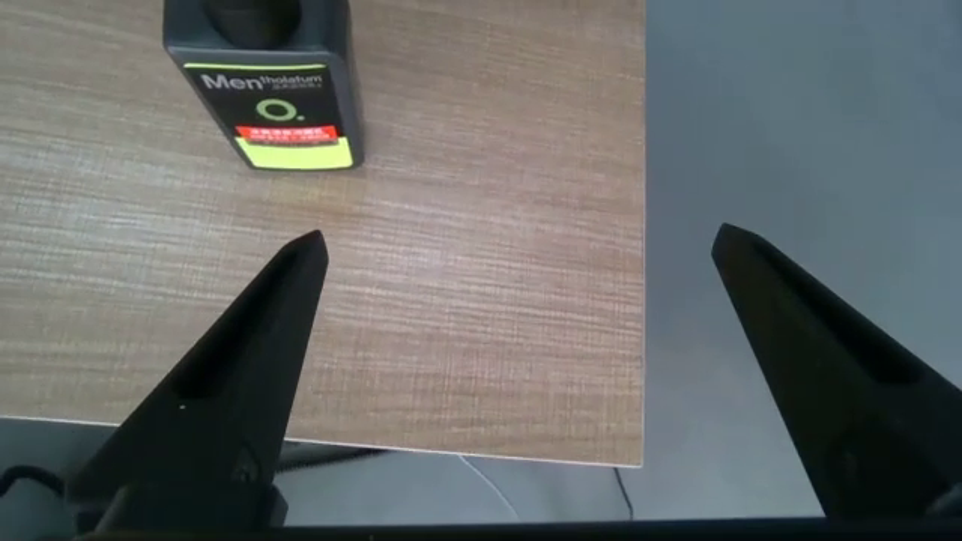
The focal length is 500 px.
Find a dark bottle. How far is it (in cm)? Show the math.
Position in the image: (262, 53)
Edges: (191, 84), (356, 84)
Size in pixels = 356 − 191 = 165 px
Actual size ≈ 6.1 cm
Distance from the camera = focal length × actual size ÷ size in pixels = 500 × 6.1 ÷ 165 = 18.5 cm
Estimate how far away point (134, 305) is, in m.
0.24
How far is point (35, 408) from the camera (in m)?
0.22
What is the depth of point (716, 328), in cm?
104.7
